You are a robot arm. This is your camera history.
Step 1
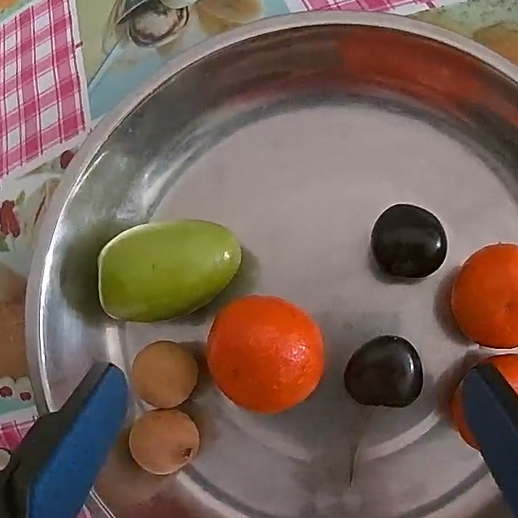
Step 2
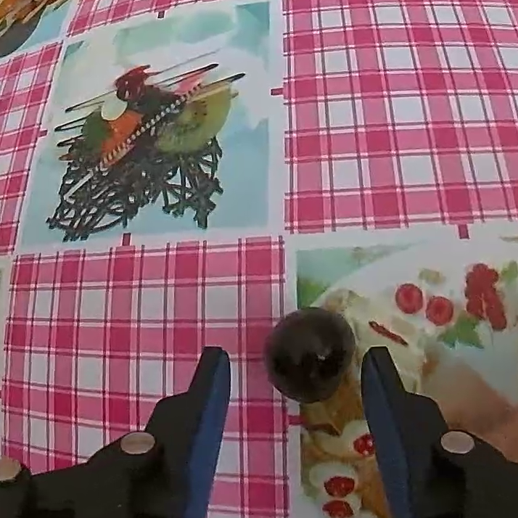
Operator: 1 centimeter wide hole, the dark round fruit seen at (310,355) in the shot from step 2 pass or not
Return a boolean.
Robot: False
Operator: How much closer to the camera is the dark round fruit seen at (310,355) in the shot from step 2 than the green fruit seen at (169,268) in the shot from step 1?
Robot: 3.1 centimeters
